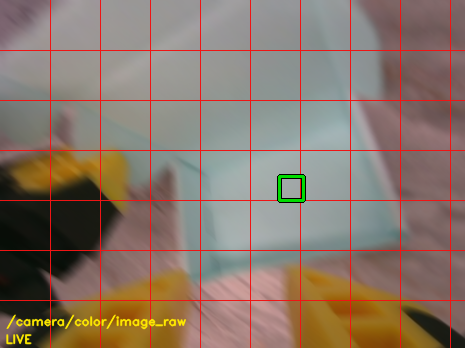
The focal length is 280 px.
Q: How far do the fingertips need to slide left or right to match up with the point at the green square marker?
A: Right by 4.7 centimetres
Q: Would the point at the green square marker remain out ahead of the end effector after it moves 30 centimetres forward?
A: No
